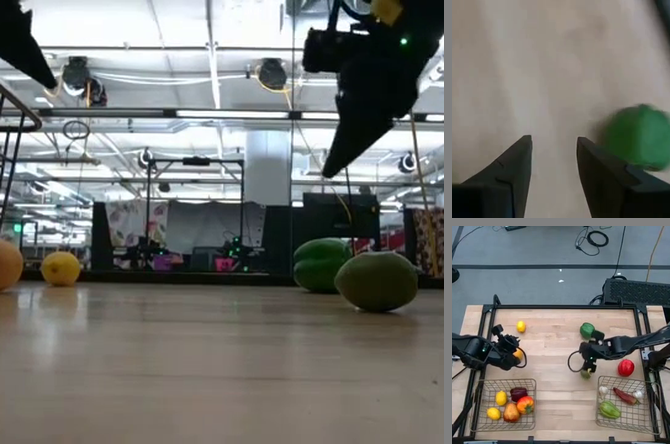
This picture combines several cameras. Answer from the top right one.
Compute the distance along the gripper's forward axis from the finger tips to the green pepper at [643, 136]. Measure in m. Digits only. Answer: 0.089
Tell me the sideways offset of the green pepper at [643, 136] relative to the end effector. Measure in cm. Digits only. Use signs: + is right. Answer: +10.1
